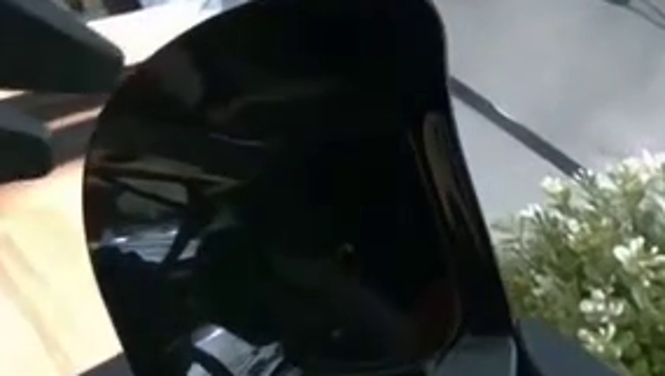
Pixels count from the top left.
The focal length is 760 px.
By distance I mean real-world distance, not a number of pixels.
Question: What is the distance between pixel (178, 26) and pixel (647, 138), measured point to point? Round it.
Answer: 1.91 m

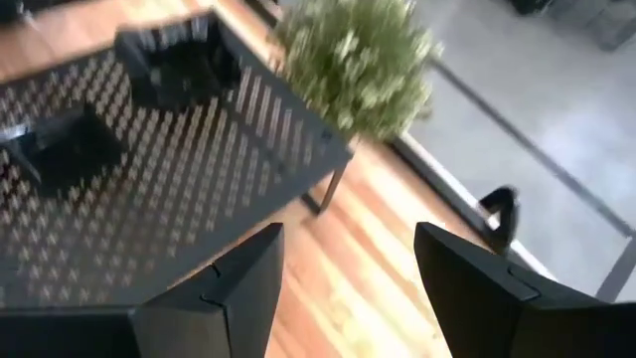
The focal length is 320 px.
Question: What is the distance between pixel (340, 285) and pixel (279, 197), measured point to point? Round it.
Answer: 0.18 m

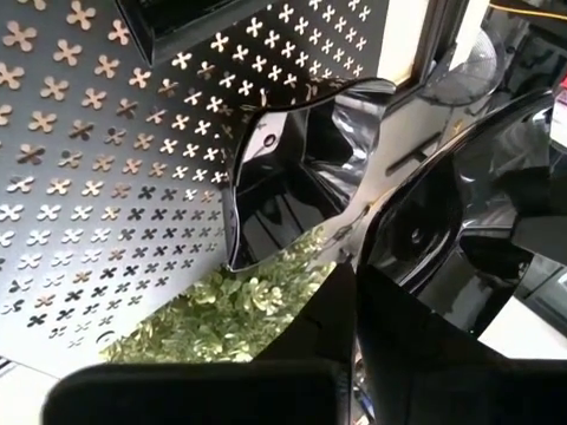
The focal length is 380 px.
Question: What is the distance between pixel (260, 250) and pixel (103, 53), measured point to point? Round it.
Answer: 0.11 m

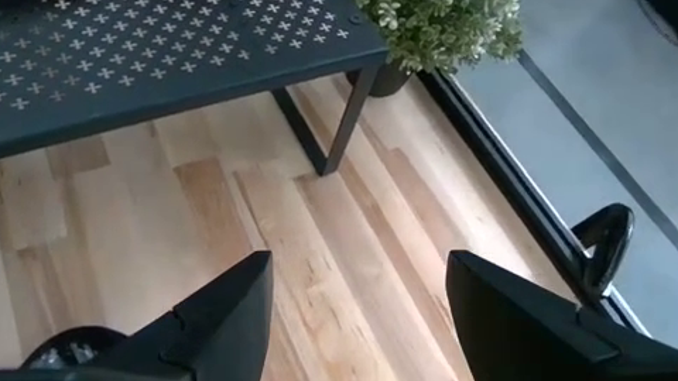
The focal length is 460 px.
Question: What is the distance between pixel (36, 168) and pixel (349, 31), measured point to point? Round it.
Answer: 0.27 m

